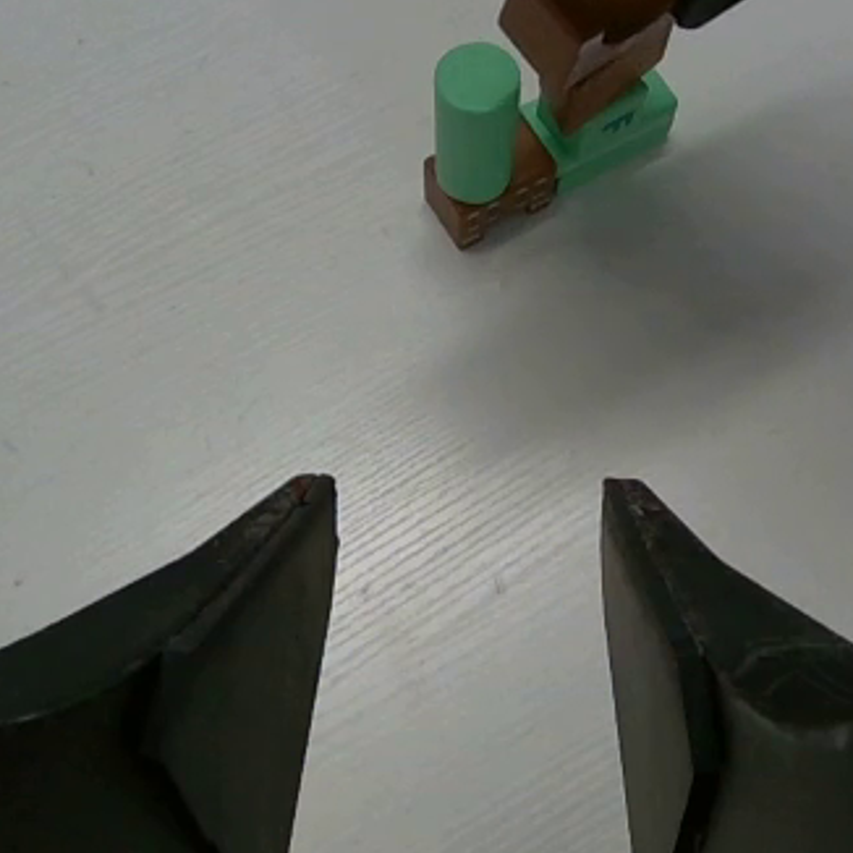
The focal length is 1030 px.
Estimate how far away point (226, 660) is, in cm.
9.5
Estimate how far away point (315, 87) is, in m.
0.445
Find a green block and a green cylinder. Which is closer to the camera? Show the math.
Green block: pixel (634, 124), depth ~ 40.1 cm
Green cylinder: pixel (477, 74), depth ~ 34.4 cm
Compare the depths: 34.4 < 40.1
Closer: green cylinder
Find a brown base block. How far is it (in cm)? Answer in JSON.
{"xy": [529, 192], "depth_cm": 40.8}
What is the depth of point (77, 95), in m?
0.437
